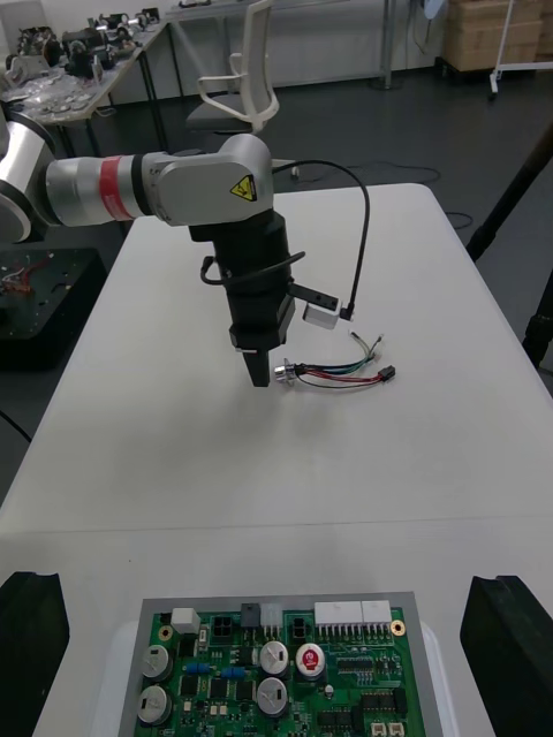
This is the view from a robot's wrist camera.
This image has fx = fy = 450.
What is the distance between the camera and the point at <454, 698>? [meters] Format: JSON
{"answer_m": 0.38}
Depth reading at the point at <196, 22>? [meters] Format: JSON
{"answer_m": 4.18}
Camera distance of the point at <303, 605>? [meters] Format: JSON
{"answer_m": 0.31}
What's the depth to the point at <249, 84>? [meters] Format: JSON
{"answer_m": 2.49}
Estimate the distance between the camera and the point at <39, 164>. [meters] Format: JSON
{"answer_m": 0.46}
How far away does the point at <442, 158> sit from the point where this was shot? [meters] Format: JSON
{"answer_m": 3.04}
